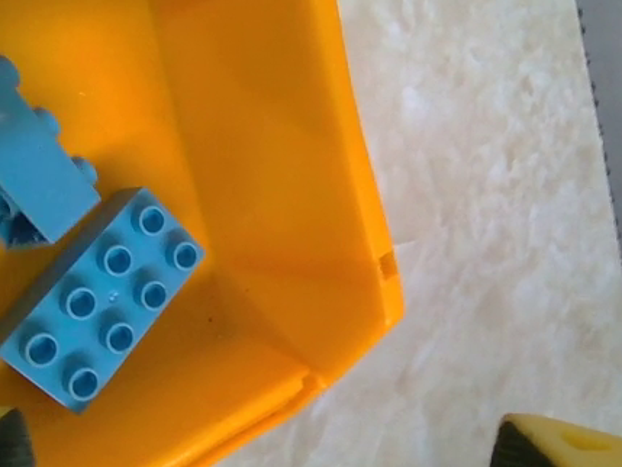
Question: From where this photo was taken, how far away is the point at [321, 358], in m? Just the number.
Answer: 0.183

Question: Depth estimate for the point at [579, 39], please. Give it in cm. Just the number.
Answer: 40.2

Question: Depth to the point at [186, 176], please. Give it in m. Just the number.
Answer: 0.198

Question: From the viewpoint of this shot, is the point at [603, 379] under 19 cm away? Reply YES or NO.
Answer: NO

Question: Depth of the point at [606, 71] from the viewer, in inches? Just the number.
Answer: 17.6

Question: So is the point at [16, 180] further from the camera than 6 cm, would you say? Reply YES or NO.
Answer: YES

